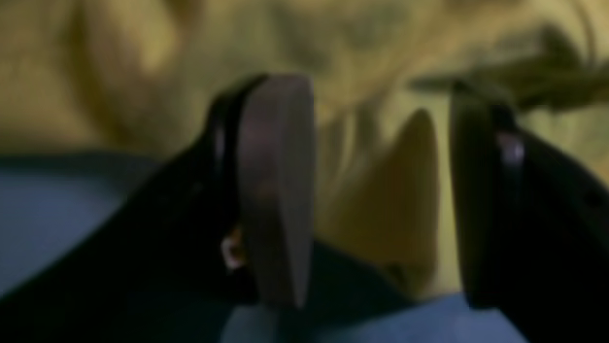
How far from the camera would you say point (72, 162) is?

18.1 centimeters

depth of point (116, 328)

6.5 centimeters

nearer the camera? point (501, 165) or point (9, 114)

Point (501, 165)

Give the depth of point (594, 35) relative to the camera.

11.1 centimeters

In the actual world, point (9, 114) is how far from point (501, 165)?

13.8 centimeters

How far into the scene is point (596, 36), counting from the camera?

11.1 centimeters

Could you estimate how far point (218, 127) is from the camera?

9.2 centimeters

